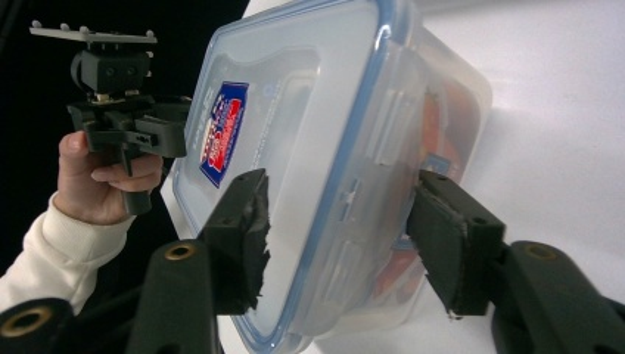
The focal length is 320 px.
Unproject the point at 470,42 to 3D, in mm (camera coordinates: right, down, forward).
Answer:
(80, -68, 161)

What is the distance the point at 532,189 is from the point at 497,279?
0.236 ft

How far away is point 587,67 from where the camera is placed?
0.118 metres

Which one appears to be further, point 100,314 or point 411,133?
point 411,133

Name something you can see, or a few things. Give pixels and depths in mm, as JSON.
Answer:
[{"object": "container", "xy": [310, 111], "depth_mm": 100}]

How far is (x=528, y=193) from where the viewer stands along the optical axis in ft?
0.394

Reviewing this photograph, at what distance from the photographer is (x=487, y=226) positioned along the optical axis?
0.066 metres

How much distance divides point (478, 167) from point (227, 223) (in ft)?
0.375

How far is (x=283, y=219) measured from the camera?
0.317 ft

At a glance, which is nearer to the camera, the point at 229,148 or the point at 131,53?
the point at 229,148

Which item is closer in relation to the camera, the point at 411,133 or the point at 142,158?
the point at 411,133

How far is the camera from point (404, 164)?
0.085m

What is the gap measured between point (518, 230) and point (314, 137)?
8.6 centimetres

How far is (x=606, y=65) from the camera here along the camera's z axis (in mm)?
114

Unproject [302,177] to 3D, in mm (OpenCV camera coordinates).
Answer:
(-3, 0, 94)

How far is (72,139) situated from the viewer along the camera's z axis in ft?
0.814

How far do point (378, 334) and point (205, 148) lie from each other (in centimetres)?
14.5

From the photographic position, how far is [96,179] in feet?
0.897
